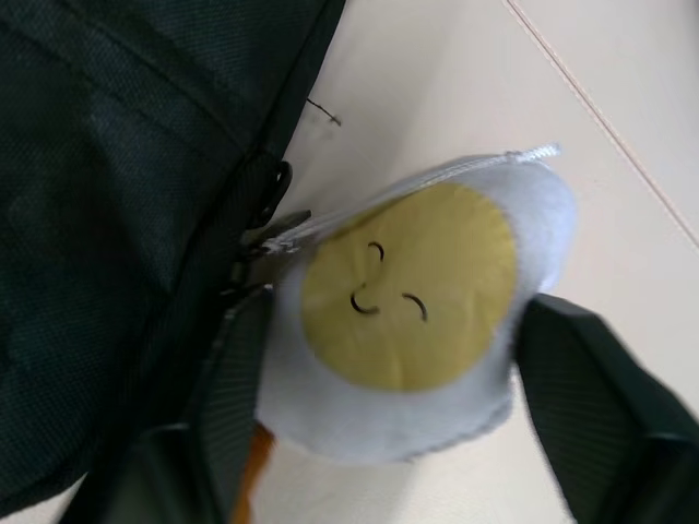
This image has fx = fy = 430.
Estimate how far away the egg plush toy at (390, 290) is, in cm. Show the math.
Actual span ≈ 5.2 cm
Edges: (294, 256), (513, 335)
Span in the image = √((513 − 294)² + (335 − 256)²) = 233 px
Distance = focal length × actual span / span in the image = 430 × 5.2 / 233 = 9.6 cm
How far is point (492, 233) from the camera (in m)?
0.092
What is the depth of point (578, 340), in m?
0.073
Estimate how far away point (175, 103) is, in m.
0.083
